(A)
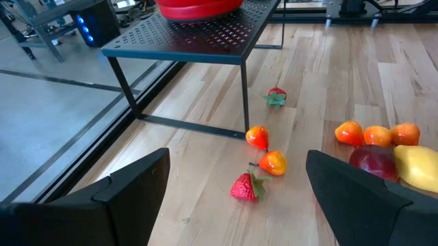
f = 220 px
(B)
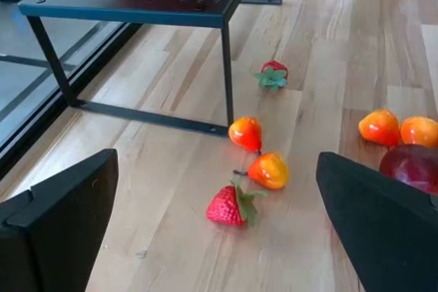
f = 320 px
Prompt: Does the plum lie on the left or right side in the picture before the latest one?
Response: right

